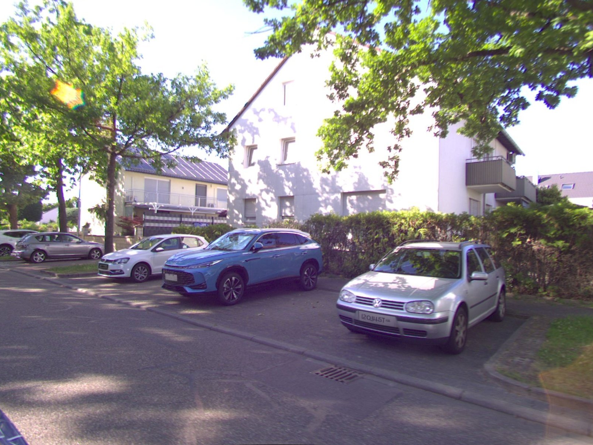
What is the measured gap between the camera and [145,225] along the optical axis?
85.8 ft

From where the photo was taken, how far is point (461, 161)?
15471mm

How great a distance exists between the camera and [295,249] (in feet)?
32.0

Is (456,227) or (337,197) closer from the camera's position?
(456,227)

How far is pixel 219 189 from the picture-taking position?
3614 centimetres

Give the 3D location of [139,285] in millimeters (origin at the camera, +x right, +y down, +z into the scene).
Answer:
(-4793, 1859, 11056)

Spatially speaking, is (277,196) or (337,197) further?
(277,196)

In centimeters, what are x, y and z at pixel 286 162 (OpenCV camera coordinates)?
(-49, -282, 1779)

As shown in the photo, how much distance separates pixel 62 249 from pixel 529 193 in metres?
24.6

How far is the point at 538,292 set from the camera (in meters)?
8.97

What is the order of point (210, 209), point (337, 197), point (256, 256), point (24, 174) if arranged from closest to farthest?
point (256, 256) → point (337, 197) → point (24, 174) → point (210, 209)

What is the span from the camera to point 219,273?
7.68 metres

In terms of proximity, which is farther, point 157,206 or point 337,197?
point 157,206

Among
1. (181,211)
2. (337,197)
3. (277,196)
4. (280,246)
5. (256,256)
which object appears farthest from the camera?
(181,211)

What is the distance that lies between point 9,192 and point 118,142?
68.3 ft

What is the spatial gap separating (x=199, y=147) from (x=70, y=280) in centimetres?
667

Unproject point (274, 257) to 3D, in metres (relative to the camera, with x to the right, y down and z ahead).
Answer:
(-0.56, 0.82, 8.94)

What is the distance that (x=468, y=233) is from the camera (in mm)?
10120

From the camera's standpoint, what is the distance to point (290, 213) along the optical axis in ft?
57.3

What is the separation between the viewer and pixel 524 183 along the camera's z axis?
19.8 meters

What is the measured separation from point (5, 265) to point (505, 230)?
2084 centimetres

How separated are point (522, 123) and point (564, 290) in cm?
381

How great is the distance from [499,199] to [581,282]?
1304cm
